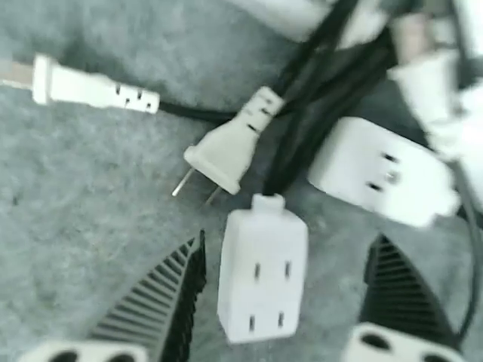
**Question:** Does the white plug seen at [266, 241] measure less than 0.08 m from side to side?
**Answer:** Yes

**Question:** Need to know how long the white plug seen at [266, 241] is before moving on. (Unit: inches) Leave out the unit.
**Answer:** 2.1

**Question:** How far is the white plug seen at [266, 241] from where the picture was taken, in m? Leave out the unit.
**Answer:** 0.121

